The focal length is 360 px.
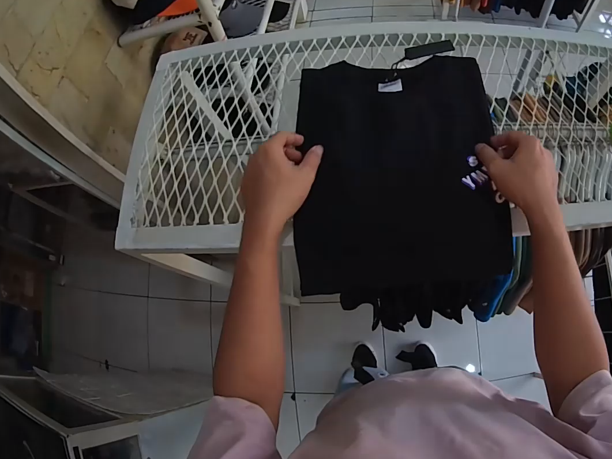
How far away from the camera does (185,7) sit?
653 mm

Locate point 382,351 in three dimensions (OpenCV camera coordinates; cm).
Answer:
(28.6, 49.8, 136.8)

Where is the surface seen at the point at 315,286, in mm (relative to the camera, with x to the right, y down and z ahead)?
(11, 74, 465)

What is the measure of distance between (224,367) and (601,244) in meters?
0.76

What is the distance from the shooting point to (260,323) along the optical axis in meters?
0.39

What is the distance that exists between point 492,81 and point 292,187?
2.288 ft

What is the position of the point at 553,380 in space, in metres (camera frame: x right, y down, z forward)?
(0.270, 0.188, 0.313)

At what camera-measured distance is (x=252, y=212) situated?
0.40 meters

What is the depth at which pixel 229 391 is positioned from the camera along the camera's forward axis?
0.38 metres

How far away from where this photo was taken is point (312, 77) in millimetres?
524

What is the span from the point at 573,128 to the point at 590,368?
0.69 m

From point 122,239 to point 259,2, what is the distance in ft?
2.87

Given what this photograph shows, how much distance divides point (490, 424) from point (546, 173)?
11.33 inches

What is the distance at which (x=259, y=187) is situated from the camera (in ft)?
1.31

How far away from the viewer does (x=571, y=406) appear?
0.27 meters

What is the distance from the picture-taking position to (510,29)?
0.82 metres

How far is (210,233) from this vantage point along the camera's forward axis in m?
0.50
